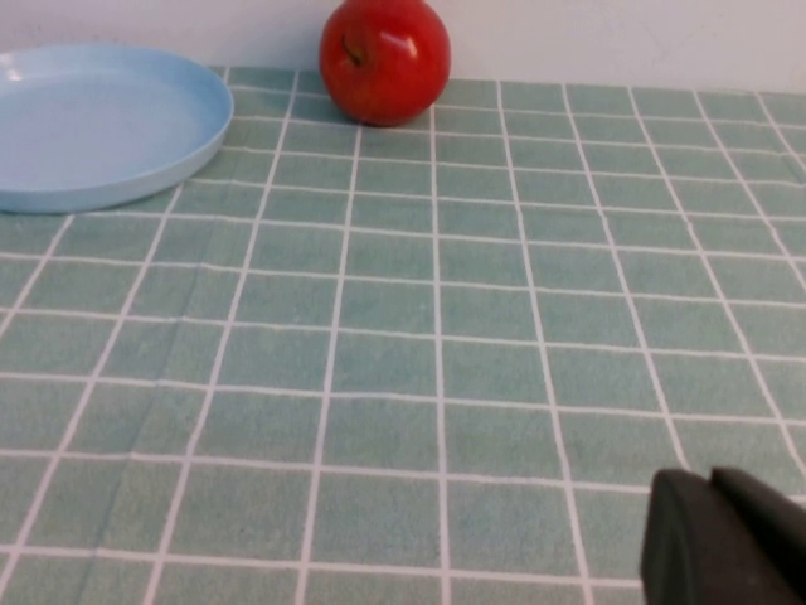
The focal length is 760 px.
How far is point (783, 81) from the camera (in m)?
0.533
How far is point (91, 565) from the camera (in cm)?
24.9
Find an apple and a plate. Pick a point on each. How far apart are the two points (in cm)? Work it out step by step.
Apple: pixel (384, 61), depth: about 42.6 cm
Plate: pixel (88, 120), depth: about 43.9 cm
Offset in the image plane: about 17.2 cm
Depth offset = 43.9 - 42.6 = 1.3 cm
Distance = sqrt(offset in the image plane^2 + depth offset^2) = sqrt(17.2^2 + 1.3^2) = 17.2 cm
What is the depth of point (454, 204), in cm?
41.1
